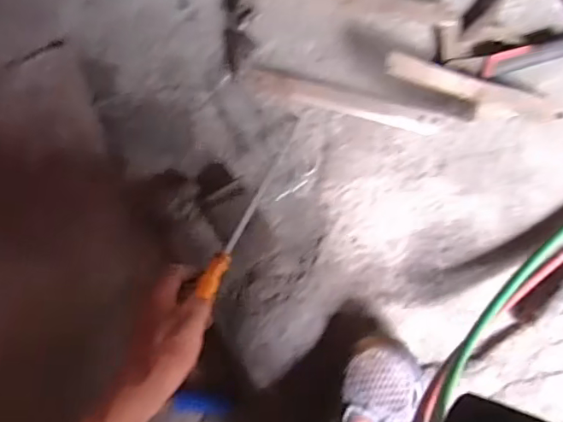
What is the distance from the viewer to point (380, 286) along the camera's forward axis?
0.640m

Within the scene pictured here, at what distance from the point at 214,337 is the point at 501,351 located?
334mm

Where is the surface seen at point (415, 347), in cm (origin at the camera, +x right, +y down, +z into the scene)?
(15.7, 16.0, 65.0)

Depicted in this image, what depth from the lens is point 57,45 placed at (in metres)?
0.635

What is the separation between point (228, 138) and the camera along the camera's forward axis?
636mm

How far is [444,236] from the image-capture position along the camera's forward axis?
0.661 metres

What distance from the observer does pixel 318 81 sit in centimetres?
65.2

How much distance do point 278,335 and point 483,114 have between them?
0.356 metres

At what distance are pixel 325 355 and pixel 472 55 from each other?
39.3 centimetres

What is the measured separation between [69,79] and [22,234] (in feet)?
0.623

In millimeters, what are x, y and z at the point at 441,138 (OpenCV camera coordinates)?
(191, -86, 664)

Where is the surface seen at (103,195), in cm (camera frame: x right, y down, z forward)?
(-20.7, -1.8, 62.8)

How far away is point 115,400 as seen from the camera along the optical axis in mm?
403

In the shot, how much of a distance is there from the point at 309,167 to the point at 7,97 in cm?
36.2

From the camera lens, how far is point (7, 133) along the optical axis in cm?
61.9

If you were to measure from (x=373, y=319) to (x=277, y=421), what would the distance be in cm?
16.7

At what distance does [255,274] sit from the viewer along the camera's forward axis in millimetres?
633

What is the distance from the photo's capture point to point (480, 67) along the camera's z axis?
65.5cm
